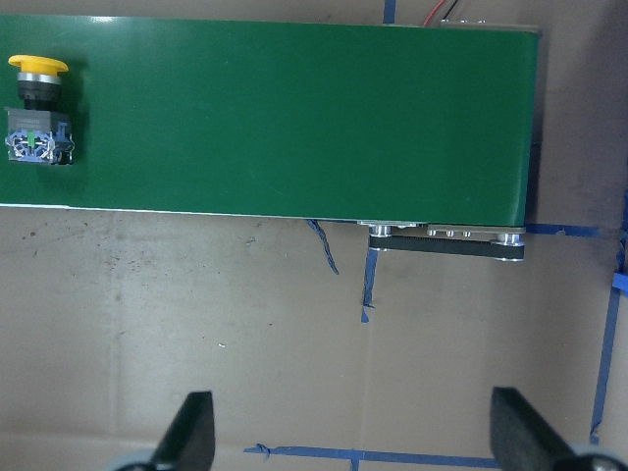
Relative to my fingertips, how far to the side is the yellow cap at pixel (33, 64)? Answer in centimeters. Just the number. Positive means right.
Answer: -22.5
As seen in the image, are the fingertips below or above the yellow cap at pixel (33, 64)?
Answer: below
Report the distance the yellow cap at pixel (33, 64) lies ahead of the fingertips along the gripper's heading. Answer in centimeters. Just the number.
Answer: 20.1
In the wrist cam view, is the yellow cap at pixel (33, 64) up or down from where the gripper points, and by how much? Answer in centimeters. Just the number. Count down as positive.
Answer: -16.6
